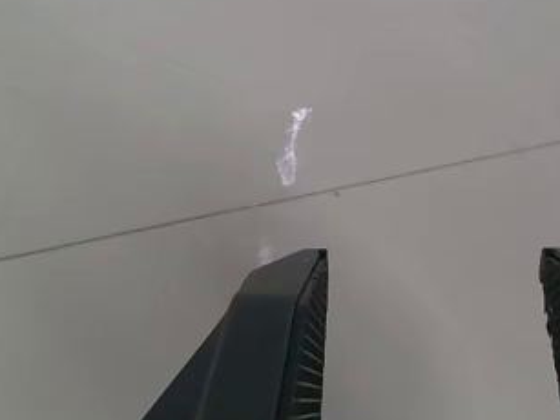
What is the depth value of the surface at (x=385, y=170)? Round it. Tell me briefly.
Its depth is about 0.22 meters.
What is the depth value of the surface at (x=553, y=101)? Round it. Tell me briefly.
Its depth is about 0.26 meters.
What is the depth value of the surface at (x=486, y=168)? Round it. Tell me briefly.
Its depth is about 0.23 meters.
